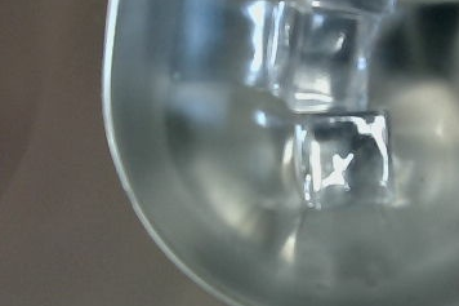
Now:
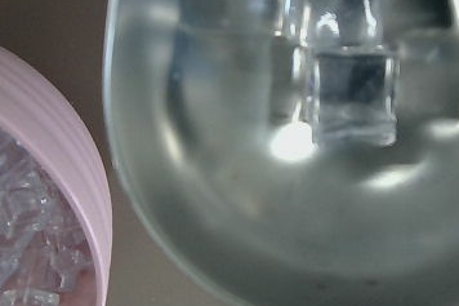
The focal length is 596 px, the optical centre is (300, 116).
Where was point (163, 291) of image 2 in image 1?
out of view
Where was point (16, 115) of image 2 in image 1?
out of view
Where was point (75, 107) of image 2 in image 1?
out of view
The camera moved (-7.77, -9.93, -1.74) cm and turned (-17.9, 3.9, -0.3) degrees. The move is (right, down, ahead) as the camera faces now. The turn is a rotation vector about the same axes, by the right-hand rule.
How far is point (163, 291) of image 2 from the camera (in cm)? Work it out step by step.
Same point in image 1: out of view, so can't triangulate
Estimated depth ≈ 37.4 cm
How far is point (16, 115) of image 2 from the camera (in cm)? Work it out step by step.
Same point in image 1: out of view, so can't triangulate
Estimated depth ≈ 21.6 cm
